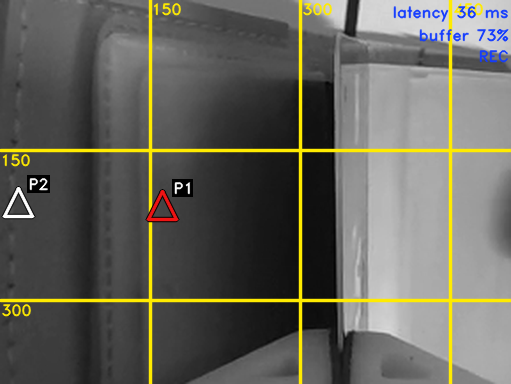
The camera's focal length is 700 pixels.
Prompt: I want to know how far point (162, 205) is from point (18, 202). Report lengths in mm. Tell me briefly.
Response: Around 19 mm.

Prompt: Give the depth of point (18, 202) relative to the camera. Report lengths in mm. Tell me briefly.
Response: The depth is 85 mm.

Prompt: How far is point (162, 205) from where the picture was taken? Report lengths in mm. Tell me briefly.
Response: Depth: 96 mm.

